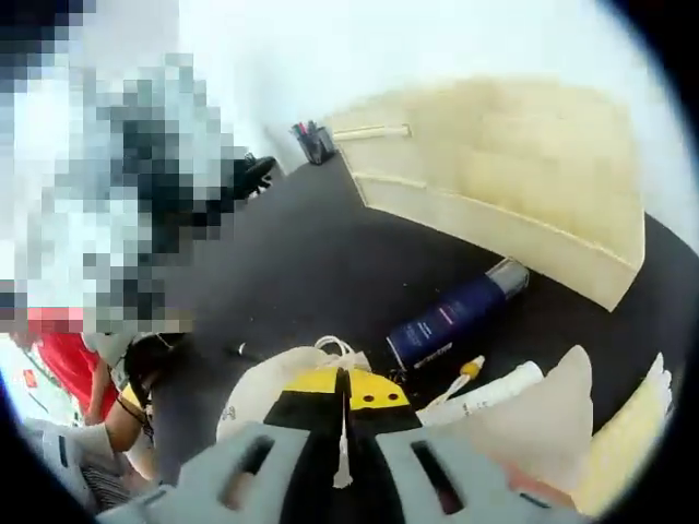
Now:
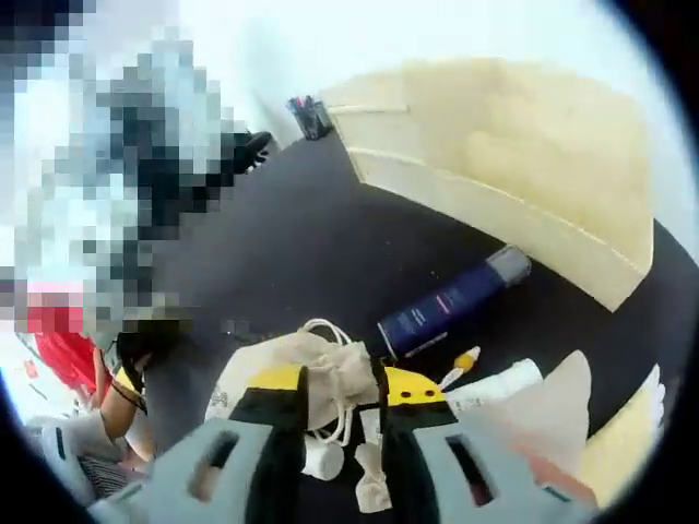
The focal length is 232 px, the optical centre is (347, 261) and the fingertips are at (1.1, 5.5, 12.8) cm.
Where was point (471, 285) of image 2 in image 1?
[472, 297]
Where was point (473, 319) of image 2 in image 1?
[476, 329]
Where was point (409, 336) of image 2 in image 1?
[416, 348]
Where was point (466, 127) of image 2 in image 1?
[464, 147]
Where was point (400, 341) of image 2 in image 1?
[408, 353]
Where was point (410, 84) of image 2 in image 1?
[411, 109]
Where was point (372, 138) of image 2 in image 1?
[376, 162]
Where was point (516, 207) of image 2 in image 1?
[512, 222]
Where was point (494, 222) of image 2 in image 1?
[492, 237]
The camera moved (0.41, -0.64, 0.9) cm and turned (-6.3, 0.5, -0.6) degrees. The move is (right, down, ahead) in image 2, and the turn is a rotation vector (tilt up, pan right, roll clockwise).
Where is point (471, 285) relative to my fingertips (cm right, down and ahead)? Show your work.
Match in image 1: (472, 297)
Lens distortion: too large to triangulate
Depth ≈ 13.7 cm
Right of the camera ≈ 8.2 cm
Down from the camera ≈ 1.6 cm
Offset = (right, down, depth) - fingertips = (8.2, 1.6, 13.7) - (1.1, 5.5, 12.8) = (7.1, -3.9, 0.9) cm
Between the fingers? no
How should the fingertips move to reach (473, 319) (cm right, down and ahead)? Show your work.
Match in image 1: (476, 329)
Lens distortion: too large to triangulate
Depth ≈ 14.2 cm
Right of the camera ≈ 8.9 cm
Down from the camera ≈ 4.1 cm
Offset = (right, down, depth) - fingertips = (8.9, 4.1, 14.2) - (1.1, 5.5, 12.8) = (7.8, -1.4, 1.4) cm
Between the fingers? no
